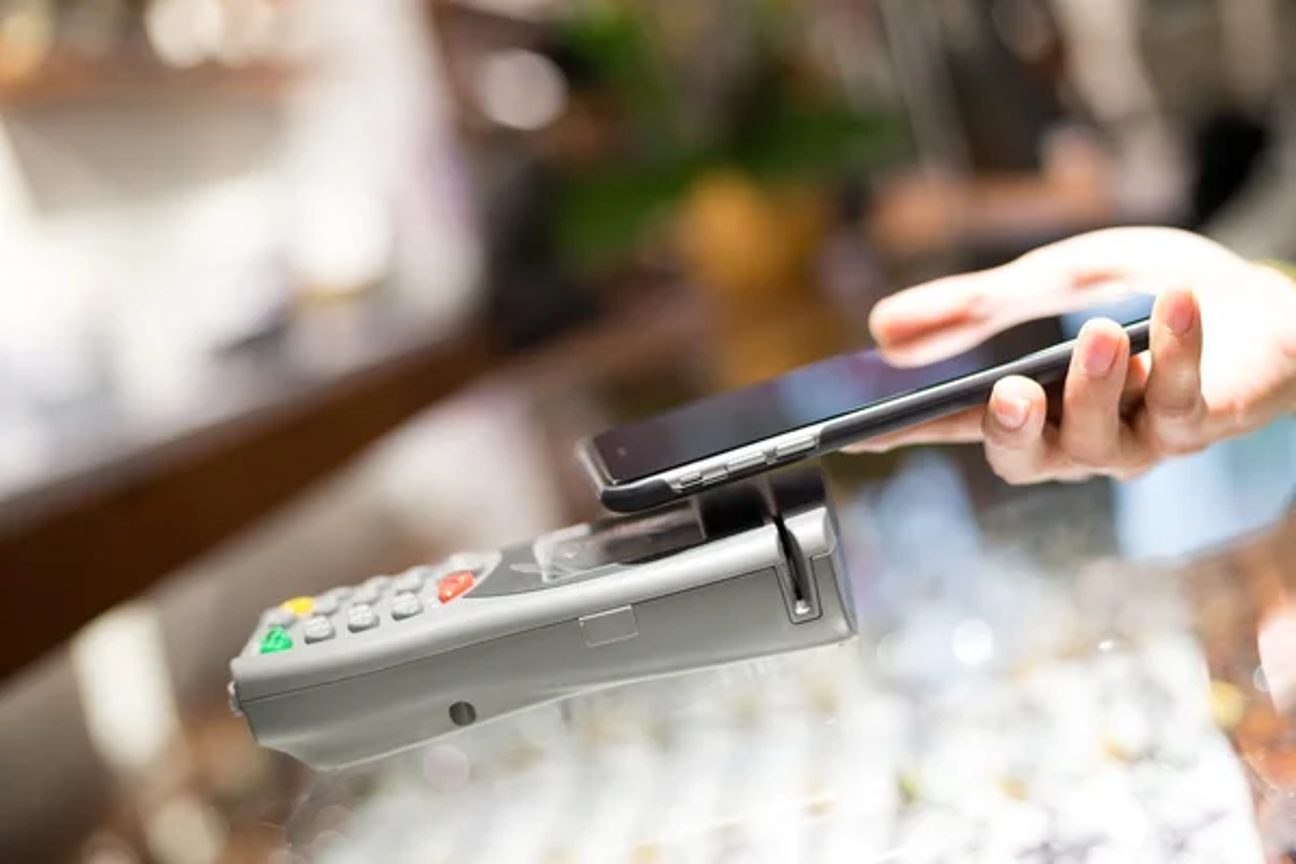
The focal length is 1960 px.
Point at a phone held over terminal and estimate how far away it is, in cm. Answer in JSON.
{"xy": [815, 413], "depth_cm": 51.1}
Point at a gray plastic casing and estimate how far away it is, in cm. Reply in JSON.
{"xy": [547, 642], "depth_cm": 49.3}
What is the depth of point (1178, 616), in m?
0.53
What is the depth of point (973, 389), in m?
0.50
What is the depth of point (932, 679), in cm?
54.8
